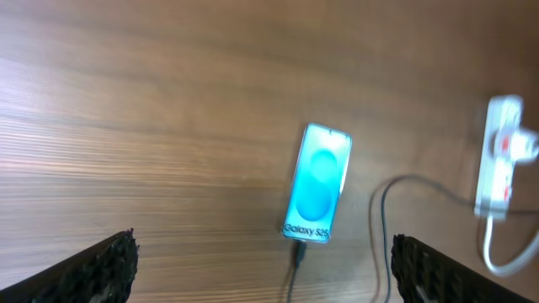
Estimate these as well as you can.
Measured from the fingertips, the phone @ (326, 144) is 0.27 meters away.
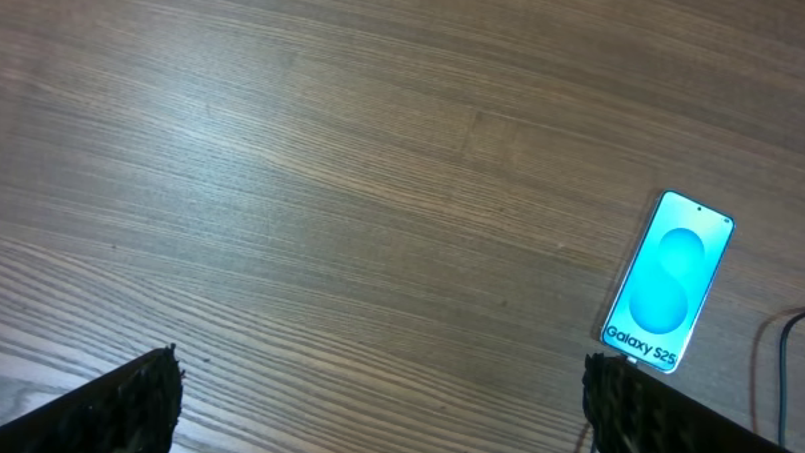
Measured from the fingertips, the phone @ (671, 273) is 0.37 meters away.
